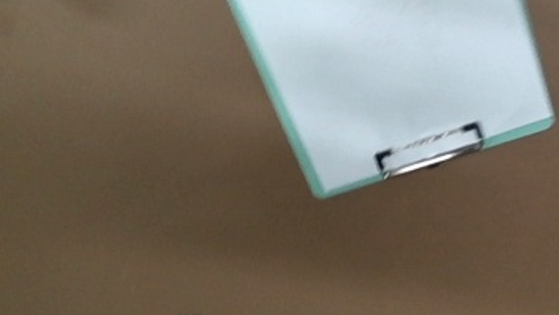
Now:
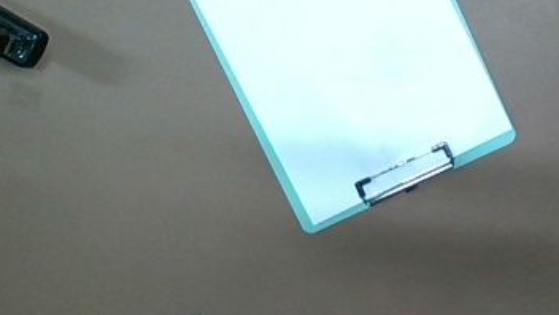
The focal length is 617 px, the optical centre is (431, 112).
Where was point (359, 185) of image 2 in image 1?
[379, 156]
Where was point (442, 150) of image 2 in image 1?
[473, 129]
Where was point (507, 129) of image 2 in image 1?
[546, 116]
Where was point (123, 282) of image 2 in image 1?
[113, 226]
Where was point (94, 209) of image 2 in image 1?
[80, 150]
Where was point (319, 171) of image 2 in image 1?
[336, 135]
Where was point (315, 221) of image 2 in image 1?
[326, 188]
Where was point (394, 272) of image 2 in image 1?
[404, 242]
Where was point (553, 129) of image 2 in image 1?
out of view
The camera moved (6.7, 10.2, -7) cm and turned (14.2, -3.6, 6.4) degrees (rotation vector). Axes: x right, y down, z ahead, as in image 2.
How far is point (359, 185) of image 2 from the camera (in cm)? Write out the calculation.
Match in image 1: (379, 156)
Lens distortion: small
Without the rotation = (379, 156) rotated by (-14.2, 3.6, -6.4) degrees = (431, 319)
Parallax in y = 319 - 185 = 134 px
Pixels from centre = 319 - 112 = 207 px
Depth = (focal length · move down - pixels from centre · move ahead) / parallax = (617 · 10.2 - 207 · (-7)) / 134 = (6293.4 - (-1449)) / 134 = 7742.4 / 134 = 57.8 cm
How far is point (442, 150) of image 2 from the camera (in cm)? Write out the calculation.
Match in image 1: (473, 129)
Lens distortion: small
Without the rotation = (473, 129) rotated by (-14.2, 3.6, -6.4) degrees = (525, 279)
Parallax in y = 279 - 150 = 129 px
Pixels from centre = 279 - 112 = 167 px
Depth = (focal length · move down - pixels from centre · move ahead) / parallax = (617 · 10.2 - 167 · (-7)) / 129 = (6293.4 - (-1169)) / 129 = 7462.4 / 129 = 57.8 cm
